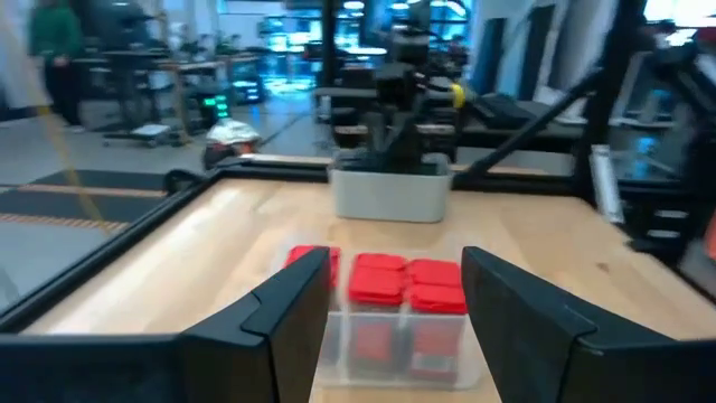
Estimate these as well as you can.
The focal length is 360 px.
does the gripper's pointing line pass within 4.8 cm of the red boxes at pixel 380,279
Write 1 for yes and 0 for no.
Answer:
0
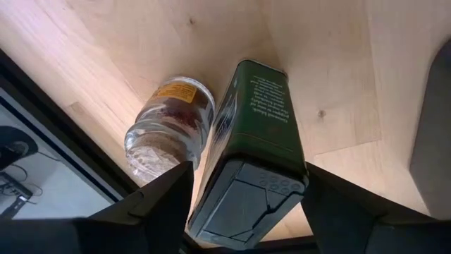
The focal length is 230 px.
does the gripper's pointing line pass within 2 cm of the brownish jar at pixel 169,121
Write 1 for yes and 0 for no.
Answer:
0
